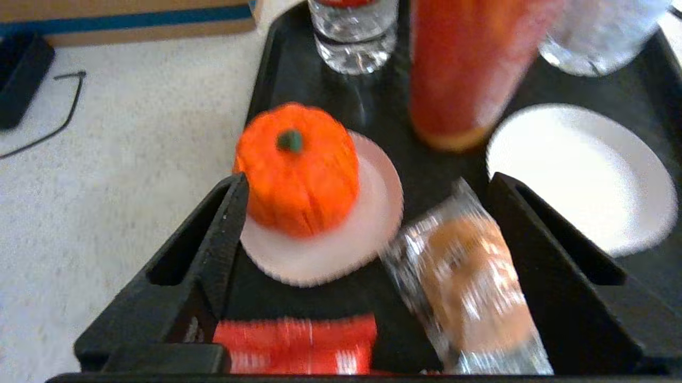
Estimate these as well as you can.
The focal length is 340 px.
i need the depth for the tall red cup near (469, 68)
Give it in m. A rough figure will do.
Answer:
0.17 m
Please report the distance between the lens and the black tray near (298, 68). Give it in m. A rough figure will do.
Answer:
0.29 m
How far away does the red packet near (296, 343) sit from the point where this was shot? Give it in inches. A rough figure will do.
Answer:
7 in
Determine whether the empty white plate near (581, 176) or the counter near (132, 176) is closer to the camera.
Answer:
the empty white plate
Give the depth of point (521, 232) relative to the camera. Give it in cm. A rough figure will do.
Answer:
10 cm
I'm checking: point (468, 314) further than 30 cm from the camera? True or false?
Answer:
false
